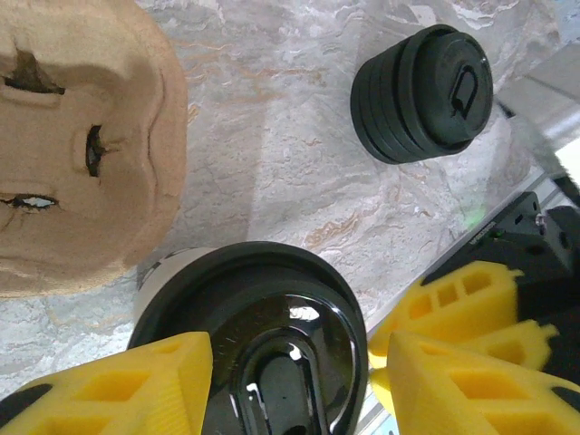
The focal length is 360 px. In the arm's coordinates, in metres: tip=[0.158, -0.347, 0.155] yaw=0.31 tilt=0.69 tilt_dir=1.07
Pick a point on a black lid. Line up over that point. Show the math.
Black lid: pixel (272, 309)
Going straight down, the gripper lands at: (276, 337)
Offset right in the image ≈ 0.001 m
Offset up in the image ≈ 0.008 m
Image right, in the arm's axes = (cos(yaw), sin(yaw)) = (cos(0.31), sin(0.31)) = (0.952, 0.305)
Image up, in the arm's axes = (-sin(yaw), cos(yaw)) = (-0.305, 0.952)
Move = offset right × image right + offset up × image up = 0.001 × (0.952, 0.305) + 0.008 × (-0.305, 0.952) = (-0.001, 0.008) m
Target = tip + move = (0.158, -0.347) + (-0.001, 0.008) = (0.157, -0.339) m
Distance to move = √((-0.001)² + 0.008²) = 0.008 m
Lined up to begin with (within 0.02 m)? 0.008 < 0.02, so yes
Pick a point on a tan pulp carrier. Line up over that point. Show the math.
Tan pulp carrier: pixel (82, 145)
Going straight down, the gripper lands at: (276, 337)
Offset right in the image ≈ -0.051 m
Offset up in the image ≈ 0.067 m
Image right, in the arm's axes = (cos(yaw), sin(yaw)) = (cos(0.31), sin(0.31)) = (0.952, 0.305)
Image up, in the arm's axes = (-sin(yaw), cos(yaw)) = (-0.305, 0.952)
Move = offset right × image right + offset up × image up = -0.051 × (0.952, 0.305) + 0.067 × (-0.305, 0.952) = (-0.069, 0.048) m
Target = tip + move = (0.158, -0.347) + (-0.069, 0.048) = (0.089, -0.299) m
Distance to move = √((-0.069)² + 0.048²) = 0.084 m
Lined up to begin with (within 0.02 m)? 0.084 ≥ 0.02, so no
